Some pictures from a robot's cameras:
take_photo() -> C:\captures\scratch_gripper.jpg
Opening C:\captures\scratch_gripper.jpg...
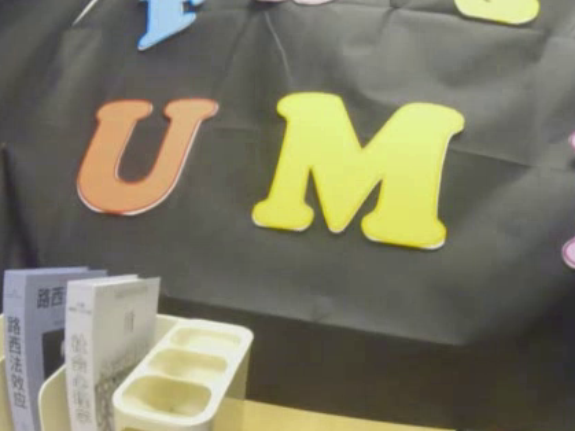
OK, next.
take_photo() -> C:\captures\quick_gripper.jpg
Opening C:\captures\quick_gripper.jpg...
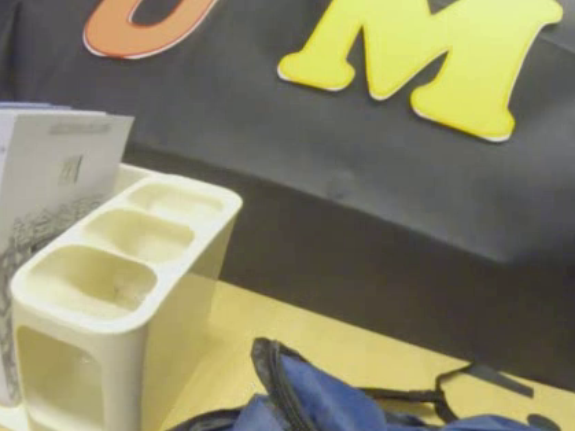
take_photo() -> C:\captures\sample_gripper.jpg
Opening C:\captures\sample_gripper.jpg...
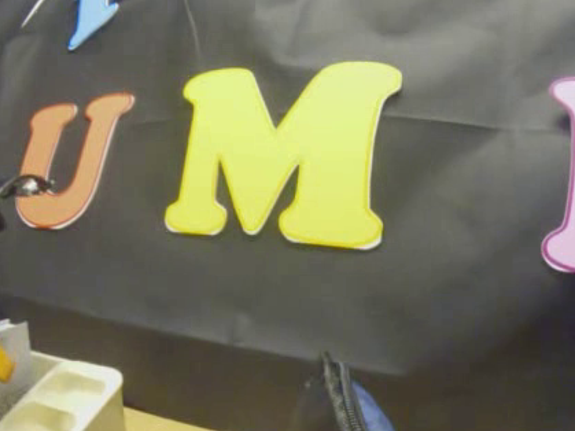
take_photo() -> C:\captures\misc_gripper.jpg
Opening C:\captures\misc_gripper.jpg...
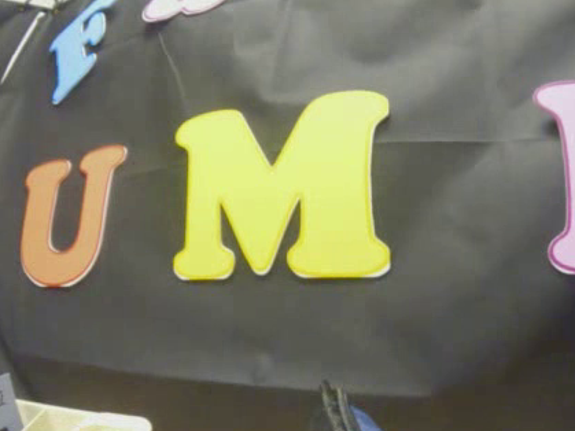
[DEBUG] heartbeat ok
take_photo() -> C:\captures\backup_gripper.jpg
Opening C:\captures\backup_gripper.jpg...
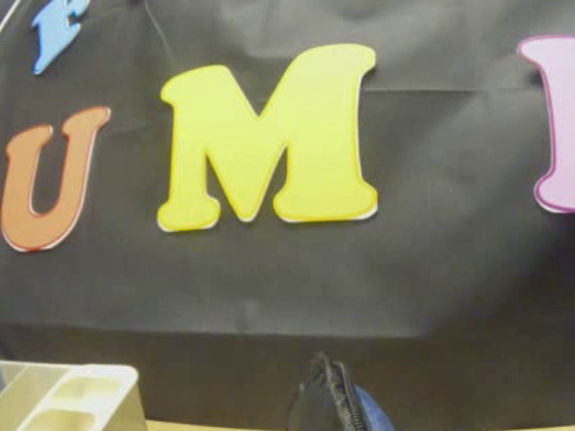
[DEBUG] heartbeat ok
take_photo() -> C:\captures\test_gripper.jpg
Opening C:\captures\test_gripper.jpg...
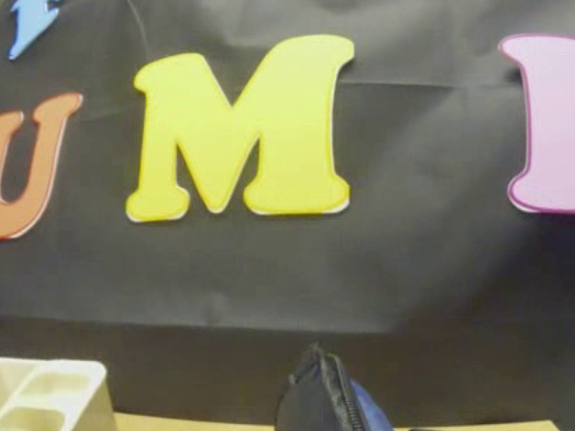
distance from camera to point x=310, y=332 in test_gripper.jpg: 611 mm.
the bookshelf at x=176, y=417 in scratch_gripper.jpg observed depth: 360 mm.
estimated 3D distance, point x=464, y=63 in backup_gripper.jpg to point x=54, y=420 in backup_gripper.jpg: 731 mm.
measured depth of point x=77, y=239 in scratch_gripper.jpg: 916 mm.
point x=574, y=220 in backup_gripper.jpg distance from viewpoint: 505 mm.
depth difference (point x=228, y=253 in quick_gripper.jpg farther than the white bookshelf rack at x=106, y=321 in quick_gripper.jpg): 475 mm.
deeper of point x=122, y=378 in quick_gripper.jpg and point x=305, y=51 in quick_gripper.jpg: Point x=305, y=51 in quick_gripper.jpg.
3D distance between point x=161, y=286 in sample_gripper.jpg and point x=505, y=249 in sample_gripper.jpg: 536 mm.
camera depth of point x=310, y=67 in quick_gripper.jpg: 682 mm.
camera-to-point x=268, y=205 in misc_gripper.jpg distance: 696 mm.
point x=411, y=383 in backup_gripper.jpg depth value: 579 mm.
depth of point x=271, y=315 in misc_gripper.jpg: 657 mm.
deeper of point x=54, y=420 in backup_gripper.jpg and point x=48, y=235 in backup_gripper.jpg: Point x=48, y=235 in backup_gripper.jpg.
